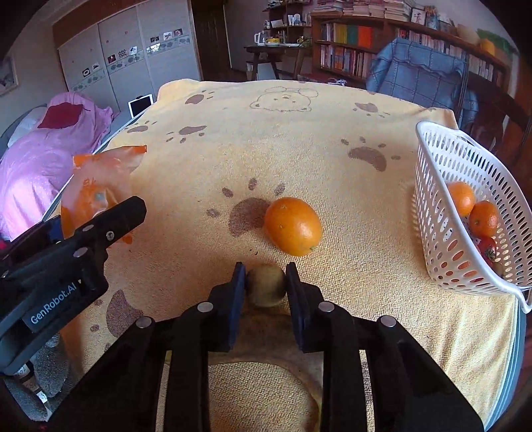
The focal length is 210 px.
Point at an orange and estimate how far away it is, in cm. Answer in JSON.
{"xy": [292, 225], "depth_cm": 12.6}
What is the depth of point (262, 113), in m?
0.277
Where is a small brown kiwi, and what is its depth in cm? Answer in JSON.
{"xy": [265, 281], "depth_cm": 10.4}
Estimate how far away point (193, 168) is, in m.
0.212
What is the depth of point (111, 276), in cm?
14.2
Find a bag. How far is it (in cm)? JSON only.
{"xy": [100, 183], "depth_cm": 10.1}
